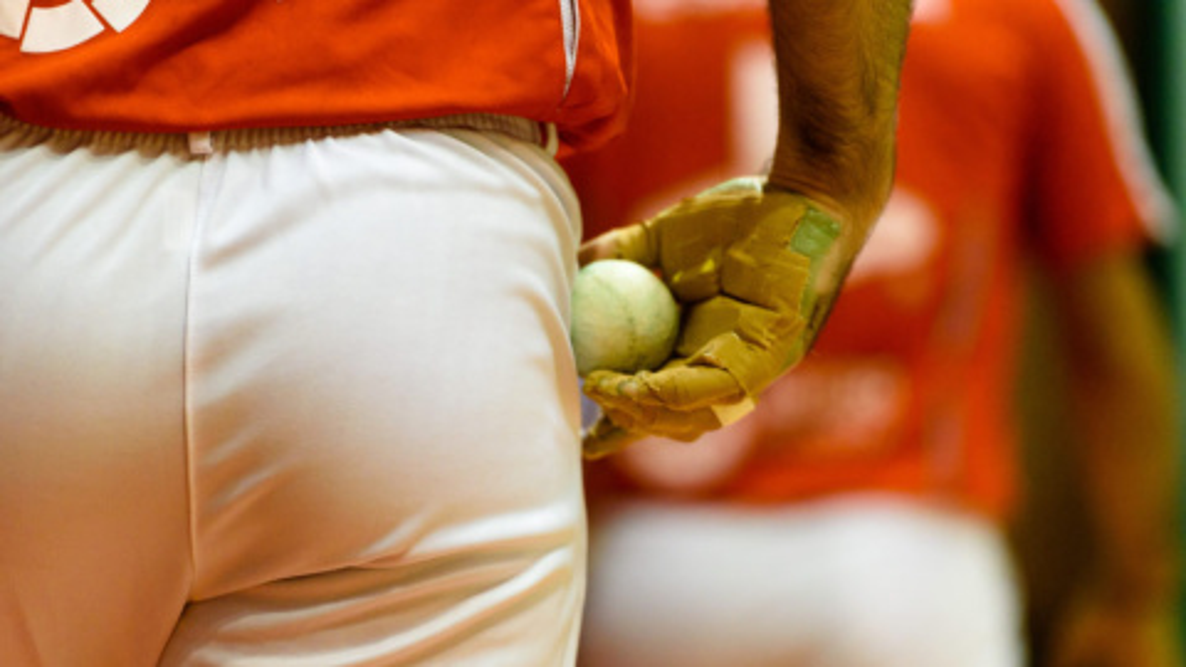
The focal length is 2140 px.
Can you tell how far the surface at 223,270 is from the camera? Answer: About 99.8 cm.
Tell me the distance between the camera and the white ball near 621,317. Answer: About 111.8 cm.
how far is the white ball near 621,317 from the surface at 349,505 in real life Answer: About 19.3 cm.
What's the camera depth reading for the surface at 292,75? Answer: About 102.7 cm.
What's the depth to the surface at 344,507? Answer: About 100.5 cm.
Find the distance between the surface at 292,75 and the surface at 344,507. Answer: About 20.9 cm.
